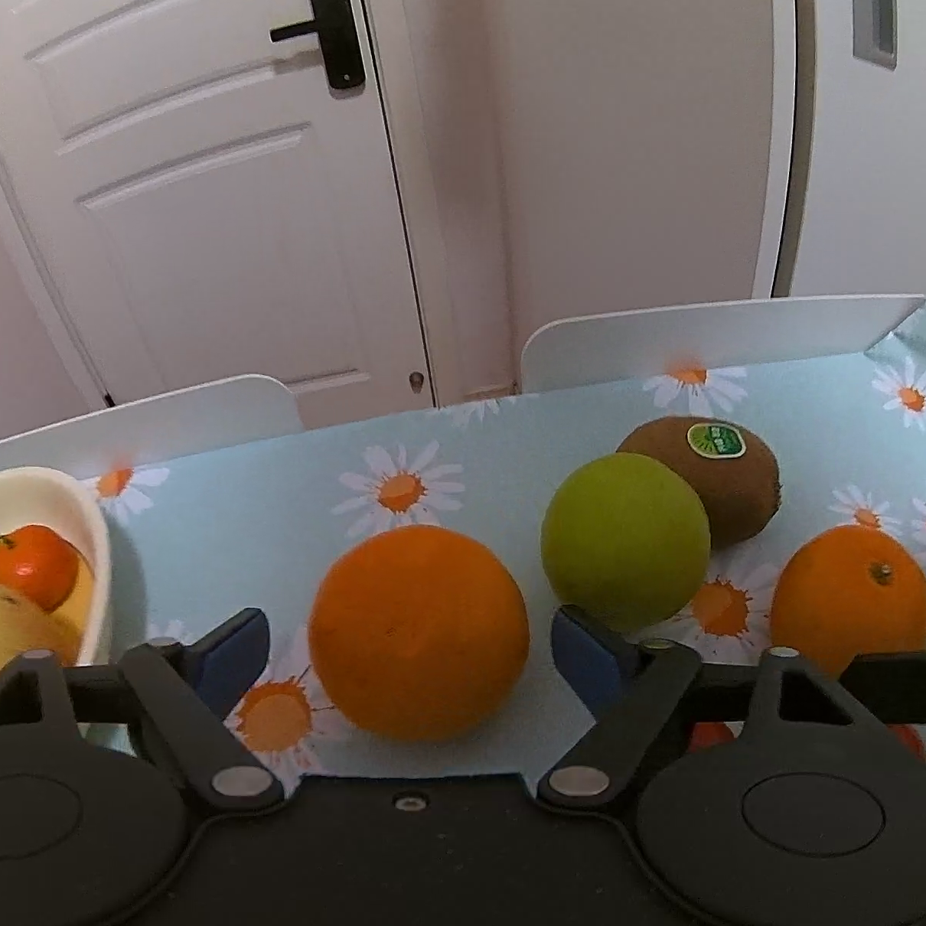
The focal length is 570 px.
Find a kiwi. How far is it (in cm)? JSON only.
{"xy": [739, 490], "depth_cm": 17.0}
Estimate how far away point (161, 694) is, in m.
0.08
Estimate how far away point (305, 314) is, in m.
1.17
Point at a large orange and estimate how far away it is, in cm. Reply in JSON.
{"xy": [416, 628], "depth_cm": 13.8}
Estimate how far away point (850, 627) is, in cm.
12.2
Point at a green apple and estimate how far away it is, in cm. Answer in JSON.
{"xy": [624, 529], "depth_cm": 15.0}
